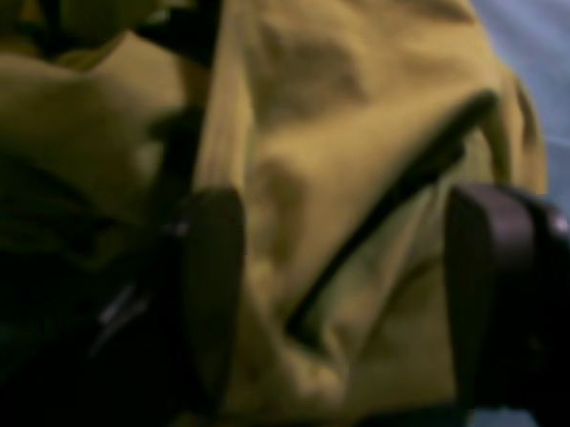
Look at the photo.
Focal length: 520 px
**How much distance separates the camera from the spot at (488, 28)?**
0.28 metres

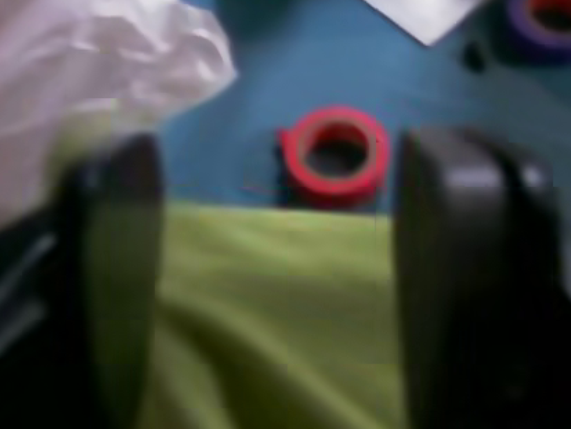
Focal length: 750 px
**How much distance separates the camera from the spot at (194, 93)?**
0.29 metres

